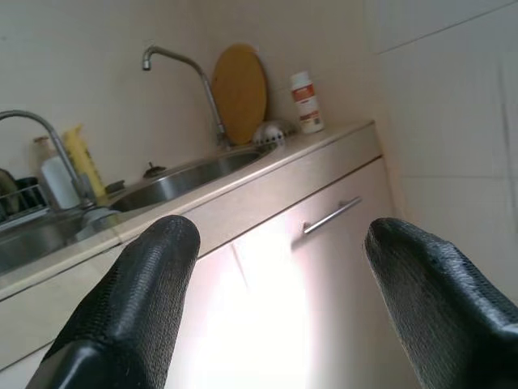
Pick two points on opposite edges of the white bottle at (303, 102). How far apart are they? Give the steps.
Real size ≈ 4.7 cm
Endpoints: (297, 105), (316, 99)
Size in the image = sqrt((316 - 297)^2 + (105 - 99)^2) = 20 px
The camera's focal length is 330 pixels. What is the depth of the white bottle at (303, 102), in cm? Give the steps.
Depth = focal length * real size / size in the image = 330 * 4.7 / 20 = 77.5 cm
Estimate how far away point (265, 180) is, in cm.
55.7
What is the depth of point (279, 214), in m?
0.580
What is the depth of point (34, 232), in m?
0.784
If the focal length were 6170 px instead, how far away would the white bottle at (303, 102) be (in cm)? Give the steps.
Depth = focal length * real size / size in the image = 6170 * 4.7 / 20 = 1450.0 cm
